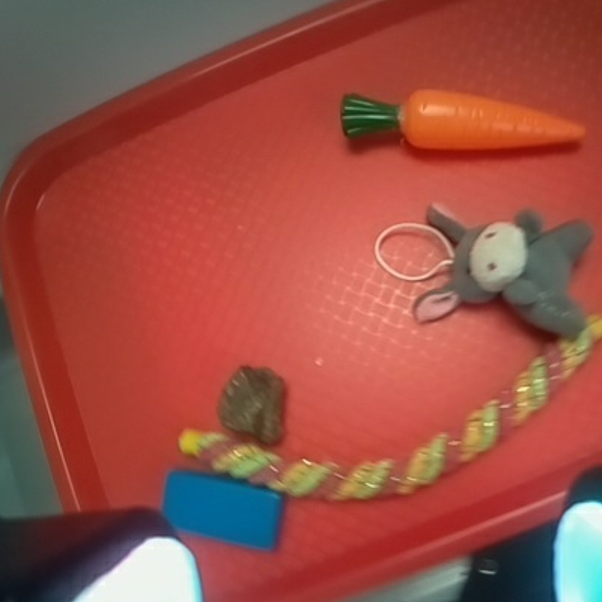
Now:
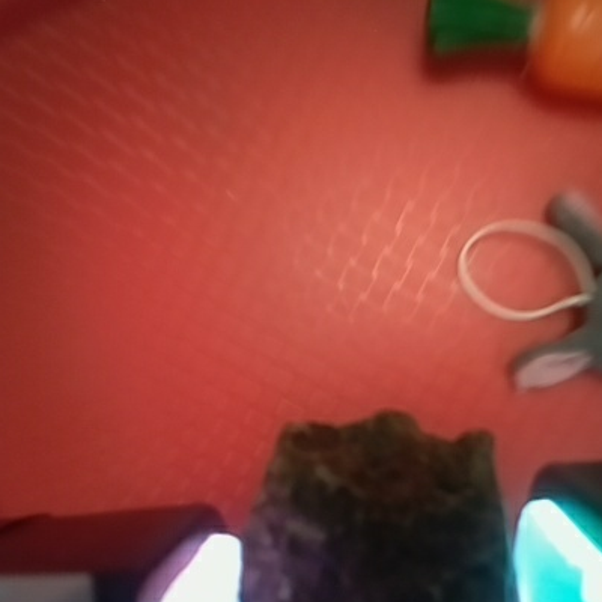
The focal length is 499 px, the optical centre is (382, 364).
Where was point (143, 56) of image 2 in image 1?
[187, 155]
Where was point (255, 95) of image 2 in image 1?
[252, 171]
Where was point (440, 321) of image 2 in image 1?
[368, 287]
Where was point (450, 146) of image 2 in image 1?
[366, 187]
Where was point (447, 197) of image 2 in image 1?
[366, 216]
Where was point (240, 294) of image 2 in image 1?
[247, 283]
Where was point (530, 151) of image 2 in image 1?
[413, 184]
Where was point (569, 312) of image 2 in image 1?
[446, 273]
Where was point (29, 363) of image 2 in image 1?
[118, 338]
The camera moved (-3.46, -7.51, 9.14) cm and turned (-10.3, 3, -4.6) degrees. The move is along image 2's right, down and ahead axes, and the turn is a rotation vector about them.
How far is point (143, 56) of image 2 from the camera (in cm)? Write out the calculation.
Match in image 1: (187, 155)
Lens distortion: too large to triangulate
Depth ~ 16.0 cm
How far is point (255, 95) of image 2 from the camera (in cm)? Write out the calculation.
Match in image 1: (252, 171)
Lens distortion: too large to triangulate
Depth ~ 16.0 cm
